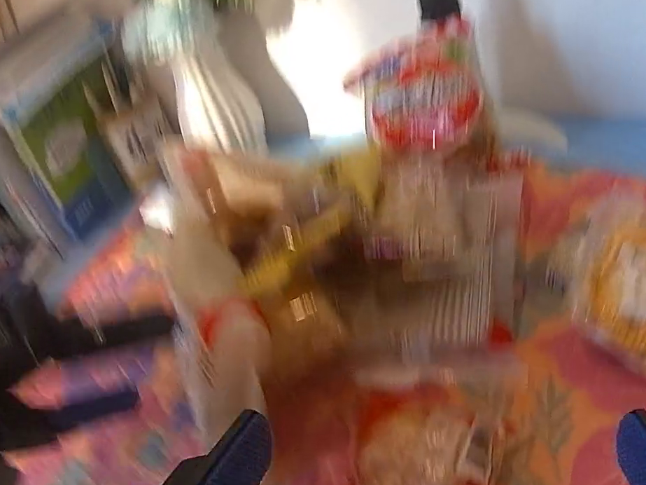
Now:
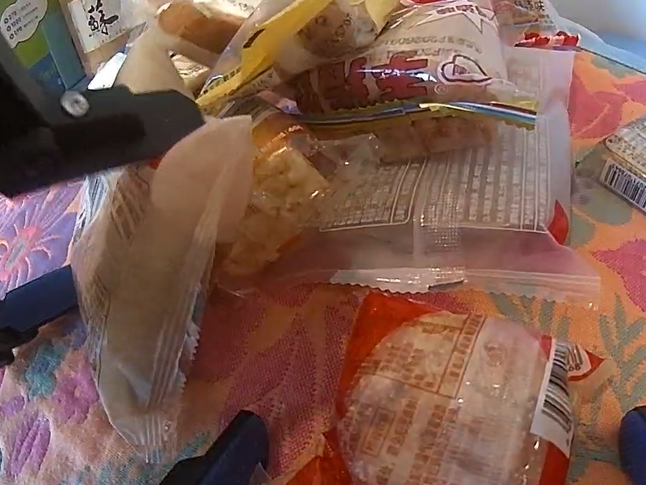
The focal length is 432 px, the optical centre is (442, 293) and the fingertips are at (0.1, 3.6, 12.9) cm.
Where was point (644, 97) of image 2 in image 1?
[590, 192]
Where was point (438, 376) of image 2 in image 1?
[408, 444]
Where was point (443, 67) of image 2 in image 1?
[412, 240]
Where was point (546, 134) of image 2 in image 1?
[490, 264]
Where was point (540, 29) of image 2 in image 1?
[496, 157]
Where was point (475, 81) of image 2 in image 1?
[434, 245]
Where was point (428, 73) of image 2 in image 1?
[403, 246]
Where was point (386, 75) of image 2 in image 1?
[377, 249]
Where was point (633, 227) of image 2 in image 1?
[565, 320]
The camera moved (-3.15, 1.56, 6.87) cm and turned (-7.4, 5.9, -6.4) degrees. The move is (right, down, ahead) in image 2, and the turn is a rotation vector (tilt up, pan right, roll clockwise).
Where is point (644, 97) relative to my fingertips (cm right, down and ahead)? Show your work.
Match in image 1: (590, 192)
Lens distortion: too large to triangulate
Depth by eye ≈ 19.9 cm
Right of the camera ≈ 11.0 cm
Down from the camera ≈ -10.6 cm
From the fingertips = (right, down, depth) − fingertips = (11.0, -10.6, 19.9) − (0.1, 3.6, 12.9) = (10.9, -14.2, 7.0) cm
Would the fingertips close on that exact spot? no
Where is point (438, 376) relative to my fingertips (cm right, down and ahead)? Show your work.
Match in image 1: (408, 444)
Lens distortion: small
With the camera's turn undone = (408, 444) rotated by (7.4, -5.9, 6.4) degrees = (351, 379)
Disparity in x = 351 − 438 = -87 px
Pixels from centre = 351 − 442 = -91 px
Depth = (focal length × move right − pixels from centre × move ahead) ÷ disparity = (432 × (-3.15) − (-91) × 6.87) ÷ (-87) = (-1360.8 − (-625.17)) ÷ (-87) = -735.63 ÷ (-87) = 8.5 cm
Right of the camera = (x − centre x) × depth ÷ focal length = (438 − 442) × 8.5 ÷ 432 = -0.1 cm
Down from the camera = (y − centre y) × depth ÷ focal length = (376 − 293) × 8.5 ÷ 432 = 1.6 cm
From the fingertips = (right, down, depth) − fingertips = (-0.1, 1.6, 8.5) − (0.1, 3.6, 12.9) = (-0.2, -2.0, -4.4) cm
Would the fingertips close on that exact spot? no
